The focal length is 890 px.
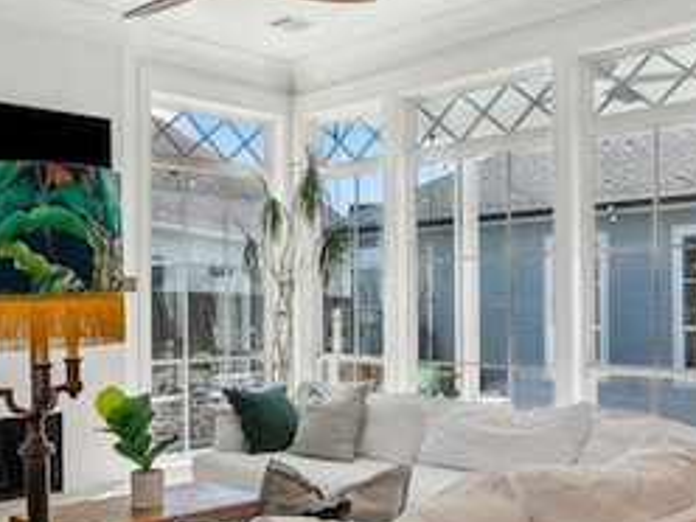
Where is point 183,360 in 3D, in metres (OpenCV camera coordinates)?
(-1.20, 0.73, 6.39)

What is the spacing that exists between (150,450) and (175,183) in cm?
330

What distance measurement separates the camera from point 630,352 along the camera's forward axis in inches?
208

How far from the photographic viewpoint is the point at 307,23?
6.19m

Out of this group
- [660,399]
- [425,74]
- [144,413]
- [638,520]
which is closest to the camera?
[638,520]

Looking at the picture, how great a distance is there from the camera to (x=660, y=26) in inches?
199

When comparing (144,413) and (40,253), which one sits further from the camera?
(144,413)

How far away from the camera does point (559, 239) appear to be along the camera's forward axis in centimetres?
543

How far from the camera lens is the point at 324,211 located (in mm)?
7001

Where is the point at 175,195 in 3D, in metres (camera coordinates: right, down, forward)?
(-1.26, -0.47, 6.44)

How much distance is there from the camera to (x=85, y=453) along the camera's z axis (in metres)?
5.53

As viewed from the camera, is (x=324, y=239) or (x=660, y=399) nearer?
(x=660, y=399)

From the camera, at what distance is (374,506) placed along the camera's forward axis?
8.08 ft

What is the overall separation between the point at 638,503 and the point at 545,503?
1.05ft

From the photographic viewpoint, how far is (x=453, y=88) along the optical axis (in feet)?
20.5

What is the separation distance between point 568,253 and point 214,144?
2803 mm

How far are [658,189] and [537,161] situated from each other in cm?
87

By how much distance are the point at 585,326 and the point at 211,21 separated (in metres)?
3.14

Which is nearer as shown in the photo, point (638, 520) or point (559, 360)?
point (638, 520)

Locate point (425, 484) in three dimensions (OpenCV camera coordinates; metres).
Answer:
(0.37, 1.09, 4.33)

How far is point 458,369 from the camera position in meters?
6.19

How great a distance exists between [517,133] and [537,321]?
1.23 meters

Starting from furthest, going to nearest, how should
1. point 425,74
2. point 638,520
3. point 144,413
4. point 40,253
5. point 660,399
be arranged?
point 425,74 → point 660,399 → point 144,413 → point 638,520 → point 40,253
